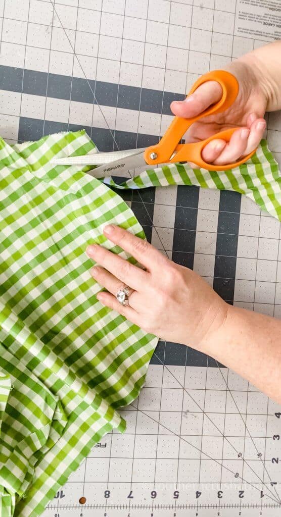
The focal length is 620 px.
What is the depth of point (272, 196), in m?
0.766
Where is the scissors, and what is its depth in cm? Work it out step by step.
Position in the image: (168, 139)
Opposite edges: (55, 164), (236, 96)
Apparent size = √((236 - 55)² + (164 - 96)²) = 193 px
Real size ≈ 20.5 cm
Distance = focal length · real size / apparent size = 620 · 20.5 / 193 = 65.9 cm
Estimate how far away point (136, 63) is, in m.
0.751
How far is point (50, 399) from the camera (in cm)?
67.4
